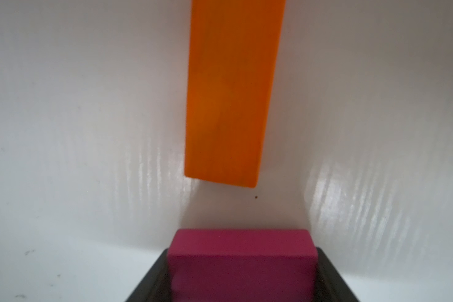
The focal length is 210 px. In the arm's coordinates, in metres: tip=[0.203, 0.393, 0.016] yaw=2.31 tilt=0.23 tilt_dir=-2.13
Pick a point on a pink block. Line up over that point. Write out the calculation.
Pink block: pixel (233, 268)
Going straight down, the gripper lands at: (239, 264)
Error right in the image ~ -0.002 m
Error up in the image ~ 0.007 m
Image right, in the arm's axes = (cos(yaw), sin(yaw)) = (cos(2.31), sin(2.31)) = (-0.674, 0.739)
Image up, in the arm's axes = (-sin(yaw), cos(yaw)) = (-0.739, -0.674)
Move = error right * image right + error up * image up = -0.002 * (-0.674, 0.739) + 0.007 * (-0.739, -0.674) = (-0.004, -0.006) m
New position = tip + move = (0.203, 0.393) + (-0.004, -0.006) = (0.199, 0.387) m
Length of the move = sqrt((-0.004)**2 + (-0.006)**2) = 0.007 m
Lined up to begin with (within 0.02 m)? 0.007 < 0.02, so yes
